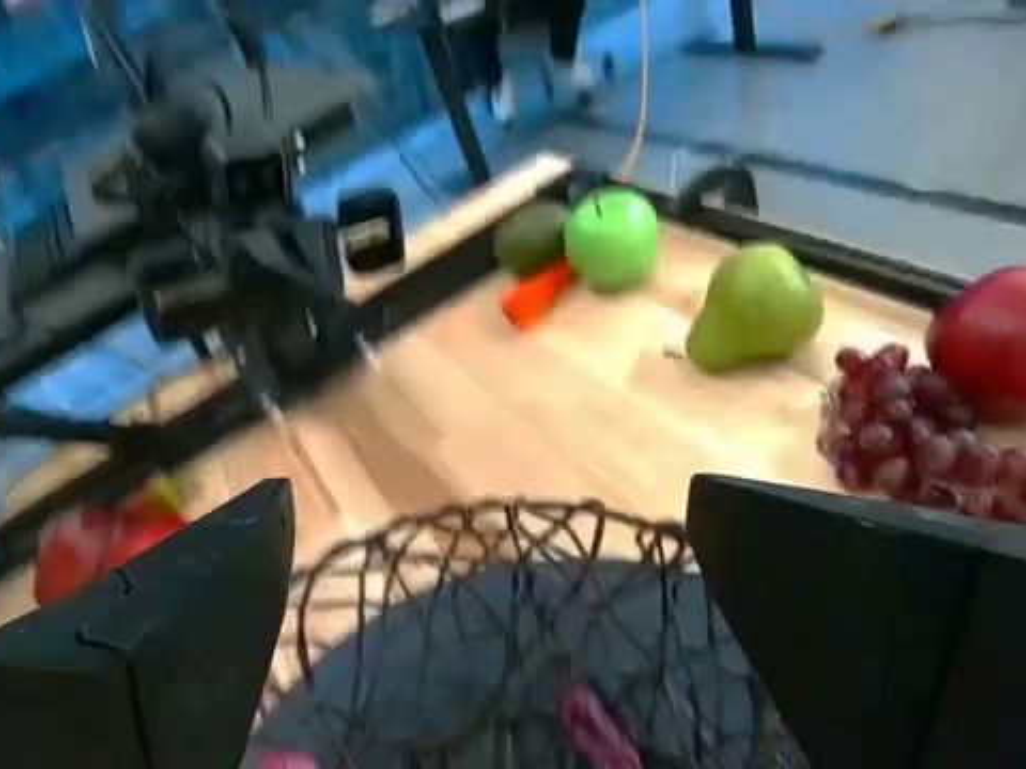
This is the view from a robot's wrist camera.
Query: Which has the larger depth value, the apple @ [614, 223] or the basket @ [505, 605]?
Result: apple
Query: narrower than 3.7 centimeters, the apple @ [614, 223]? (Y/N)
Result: N
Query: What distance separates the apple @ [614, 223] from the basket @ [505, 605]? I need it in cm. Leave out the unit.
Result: 33.7
